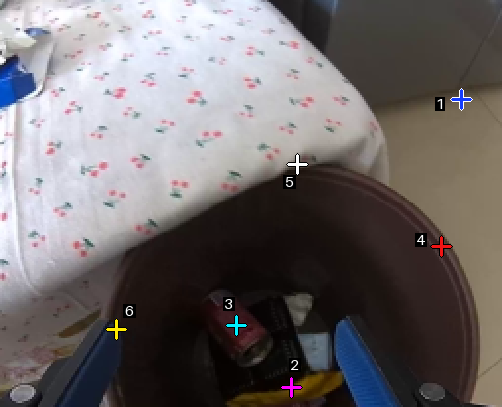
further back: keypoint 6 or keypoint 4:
Keypoint 4.
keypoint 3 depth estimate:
0.331 metres.
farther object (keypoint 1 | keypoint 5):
Keypoint 1.
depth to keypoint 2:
0.311 metres.
